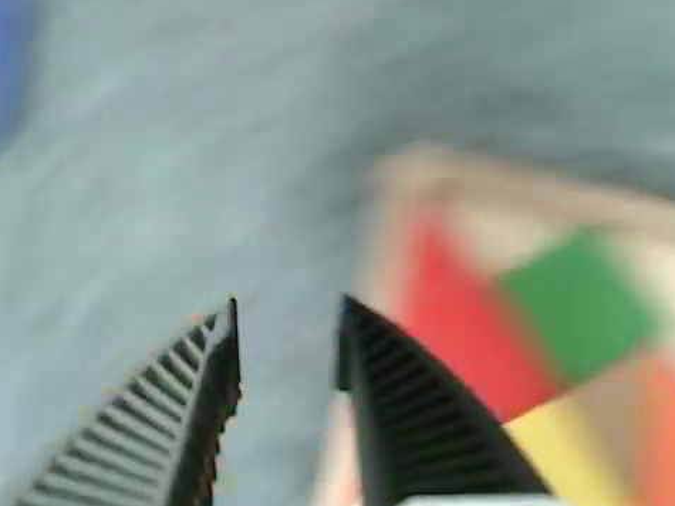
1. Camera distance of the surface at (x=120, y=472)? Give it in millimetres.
The depth is 83 millimetres.
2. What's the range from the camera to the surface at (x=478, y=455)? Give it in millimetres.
About 89 millimetres from the camera.
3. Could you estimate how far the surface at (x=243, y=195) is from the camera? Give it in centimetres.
Close to 20.6 centimetres.
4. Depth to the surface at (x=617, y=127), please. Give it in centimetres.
Roughly 19.8 centimetres from the viewpoint.
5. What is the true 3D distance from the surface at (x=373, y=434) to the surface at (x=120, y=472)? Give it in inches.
About 1.4 inches, straight-line.
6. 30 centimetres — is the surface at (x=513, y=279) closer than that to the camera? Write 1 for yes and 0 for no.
1
